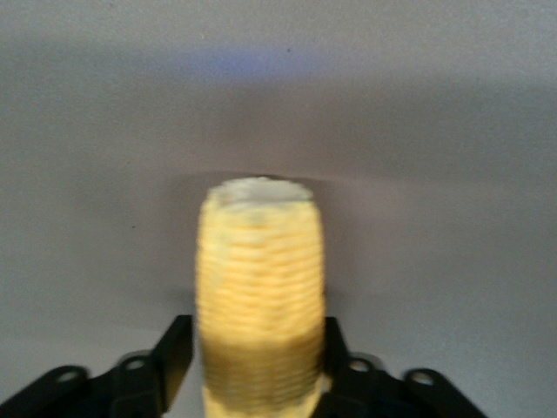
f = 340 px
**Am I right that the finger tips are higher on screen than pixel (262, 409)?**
yes

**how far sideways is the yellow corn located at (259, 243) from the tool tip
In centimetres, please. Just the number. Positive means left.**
-0.4

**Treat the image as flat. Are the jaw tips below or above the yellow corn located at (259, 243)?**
below

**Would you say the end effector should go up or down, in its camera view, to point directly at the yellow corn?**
up

